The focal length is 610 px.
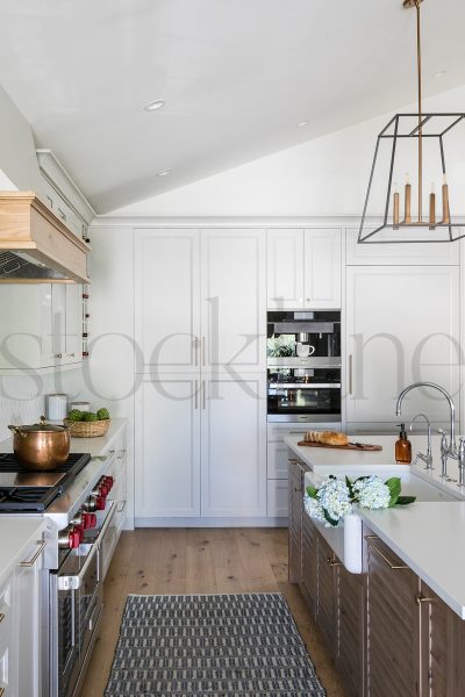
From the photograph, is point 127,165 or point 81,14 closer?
point 81,14

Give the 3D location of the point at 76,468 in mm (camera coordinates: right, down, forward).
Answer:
(-703, 541, 2729)

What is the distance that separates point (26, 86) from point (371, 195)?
10.1 feet

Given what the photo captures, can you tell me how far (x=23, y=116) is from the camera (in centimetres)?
254

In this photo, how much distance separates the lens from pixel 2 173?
2.13 meters

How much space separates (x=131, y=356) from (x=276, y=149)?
192 centimetres

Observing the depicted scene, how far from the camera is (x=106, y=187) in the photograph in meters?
3.92

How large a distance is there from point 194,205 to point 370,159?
1426 mm

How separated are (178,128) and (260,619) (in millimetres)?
2628

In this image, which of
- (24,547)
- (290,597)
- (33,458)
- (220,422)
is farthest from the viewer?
(220,422)

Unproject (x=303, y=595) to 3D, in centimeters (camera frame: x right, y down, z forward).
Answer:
(38, 133, 326)

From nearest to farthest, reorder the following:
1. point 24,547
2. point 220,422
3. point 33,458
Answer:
1. point 24,547
2. point 33,458
3. point 220,422

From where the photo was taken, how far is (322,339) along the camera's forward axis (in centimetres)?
480

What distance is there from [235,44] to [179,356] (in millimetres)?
2589

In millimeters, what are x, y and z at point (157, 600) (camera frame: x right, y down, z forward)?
(-418, 1404, 3387)

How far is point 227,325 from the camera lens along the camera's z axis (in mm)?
4715

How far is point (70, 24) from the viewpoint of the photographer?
1.96 metres

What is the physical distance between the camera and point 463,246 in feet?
15.6

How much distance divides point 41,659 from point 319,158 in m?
3.99

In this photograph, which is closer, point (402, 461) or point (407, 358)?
point (402, 461)

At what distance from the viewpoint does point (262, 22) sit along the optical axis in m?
2.37

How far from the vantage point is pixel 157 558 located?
408 cm

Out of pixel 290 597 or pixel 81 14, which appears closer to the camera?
pixel 81 14
